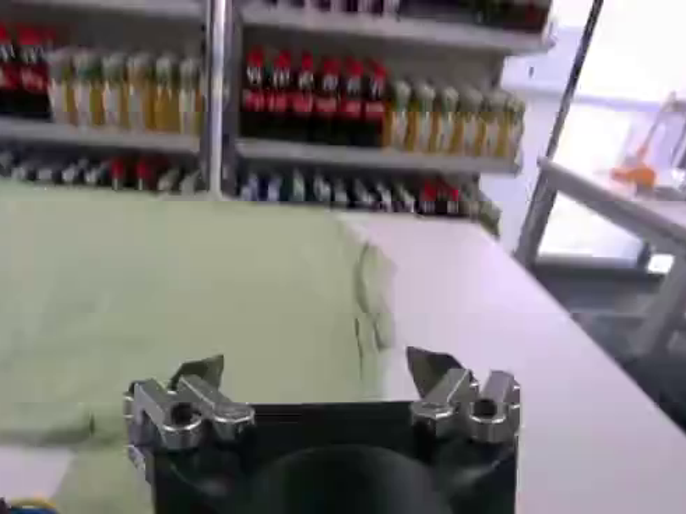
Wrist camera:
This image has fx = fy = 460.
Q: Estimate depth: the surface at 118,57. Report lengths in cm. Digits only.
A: 126
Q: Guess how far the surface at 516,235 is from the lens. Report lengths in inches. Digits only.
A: 85
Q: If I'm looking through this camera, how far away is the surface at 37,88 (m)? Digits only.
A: 1.23
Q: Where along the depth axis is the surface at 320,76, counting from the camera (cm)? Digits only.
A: 133
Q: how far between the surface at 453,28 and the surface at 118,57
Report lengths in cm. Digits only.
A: 94
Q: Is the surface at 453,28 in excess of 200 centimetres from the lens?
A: Nope
